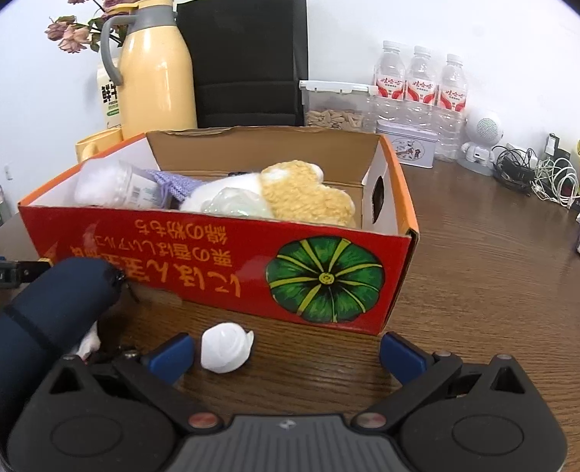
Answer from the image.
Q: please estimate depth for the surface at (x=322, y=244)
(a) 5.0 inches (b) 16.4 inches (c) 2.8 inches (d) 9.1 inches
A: (a) 5.0 inches
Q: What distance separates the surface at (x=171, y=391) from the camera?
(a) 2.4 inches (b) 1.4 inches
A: (a) 2.4 inches
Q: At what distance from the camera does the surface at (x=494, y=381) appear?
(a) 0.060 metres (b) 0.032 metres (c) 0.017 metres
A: (a) 0.060 metres
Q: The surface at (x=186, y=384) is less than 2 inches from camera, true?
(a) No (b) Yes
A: (a) No
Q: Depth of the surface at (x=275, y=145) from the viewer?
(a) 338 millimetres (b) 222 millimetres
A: (a) 338 millimetres
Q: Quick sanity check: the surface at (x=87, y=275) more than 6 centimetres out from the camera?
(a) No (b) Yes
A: (b) Yes
